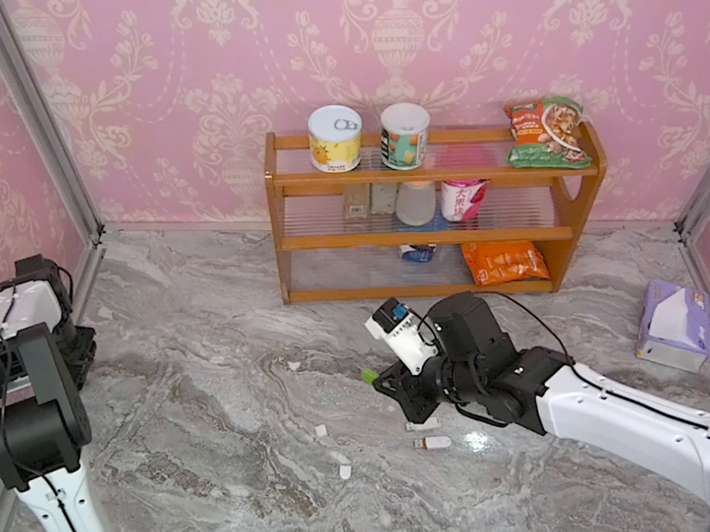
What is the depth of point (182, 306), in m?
1.113
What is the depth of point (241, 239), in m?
1.214
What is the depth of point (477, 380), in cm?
65.6
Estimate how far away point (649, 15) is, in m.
0.924
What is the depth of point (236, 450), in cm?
93.9
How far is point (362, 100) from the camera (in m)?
1.040
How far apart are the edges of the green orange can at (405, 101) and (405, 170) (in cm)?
9.6
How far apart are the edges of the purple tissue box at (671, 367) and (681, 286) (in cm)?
13.7
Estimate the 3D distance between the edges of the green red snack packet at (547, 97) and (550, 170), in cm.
12.2
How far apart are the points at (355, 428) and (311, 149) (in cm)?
42.3
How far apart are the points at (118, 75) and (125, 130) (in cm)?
10.8
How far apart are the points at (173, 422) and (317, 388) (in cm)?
22.9
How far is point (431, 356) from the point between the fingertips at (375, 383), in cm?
11.2
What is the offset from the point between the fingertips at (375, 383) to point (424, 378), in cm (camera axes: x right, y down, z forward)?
5.6, -2.2, -9.9
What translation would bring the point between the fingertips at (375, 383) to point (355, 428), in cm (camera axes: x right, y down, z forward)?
-2.8, 8.5, 10.5
